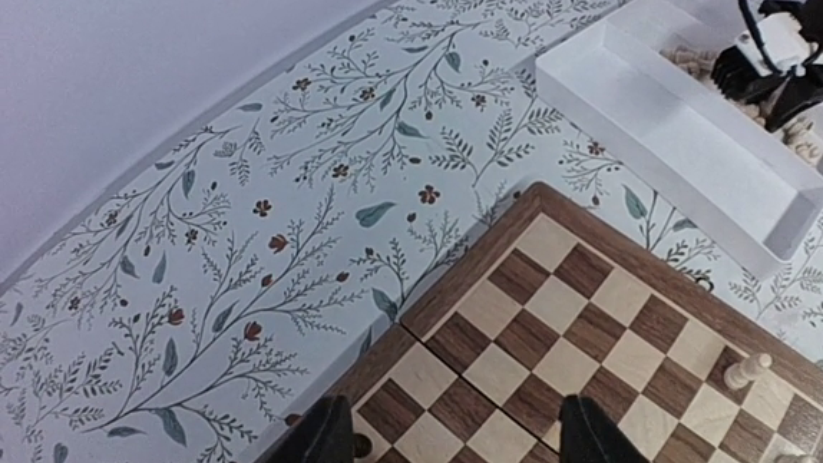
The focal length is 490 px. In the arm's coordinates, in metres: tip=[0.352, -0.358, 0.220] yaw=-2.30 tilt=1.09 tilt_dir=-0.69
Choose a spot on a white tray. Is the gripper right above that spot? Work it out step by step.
White tray: at (734, 179)
Where the gripper would land: (480, 461)
Gap right in the picture ≈ 0.218 m
Gap up in the picture ≈ 0.196 m
Picture right, in the arm's axes = (cos(yaw), sin(yaw)) = (cos(-2.30), sin(-2.30)) = (-0.666, -0.746)
Picture up, in the arm's axes = (-sin(yaw), cos(yaw)) = (0.746, -0.666)
Move = gap right × picture right + gap up × picture up = 0.218 × (-0.666, -0.746) + 0.196 × (0.746, -0.666) = (0.001, -0.293) m
New position = tip + move = (0.352, -0.358) + (0.001, -0.293) = (0.353, -0.651) m
Distance to move = √(0.001² + (-0.293)²) = 0.293 m
Lined up (within 0.02 m)? 0.293 ≥ 0.02, so no
